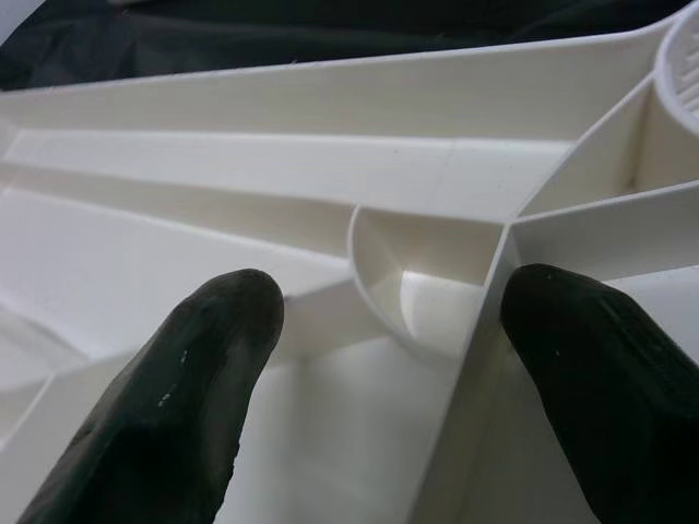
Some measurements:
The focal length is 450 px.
**Question:** Not the pixel distance, the real one: how far is the spot at pixel (169, 131) from the spot at pixel (149, 394)? In centimeters, please. Digits only.
**Answer:** 20.3

**Question:** Not the pixel distance, the real one: how far is the spot at pixel (326, 165) from the spot at pixel (675, 108)? In centimeters, please. Digits only.
**Answer:** 10.8

**Question:** Not the pixel distance, the real one: how far is the spot at pixel (243, 346) from the spot at pixel (222, 487)? In centimeters, please. Digits only.
**Answer:** 2.2

**Question:** checking depth order, the spot at pixel (243, 346) or the spot at pixel (169, 131) nearer the camera?
**Answer:** spot at pixel (243, 346)

**Question:** how far away is the spot at pixel (149, 394) from the camera in this shot
In centimeters, please. Digits only.
**Answer:** 5.8

**Question:** Depth estimate for the spot at pixel (675, 108), please. In centimeters, please. Digits only.
**Answer:** 9.2

**Question:** Give me the range from the camera to the spot at pixel (326, 165). In centimeters, please. Digits only.
**Answer:** 16.8

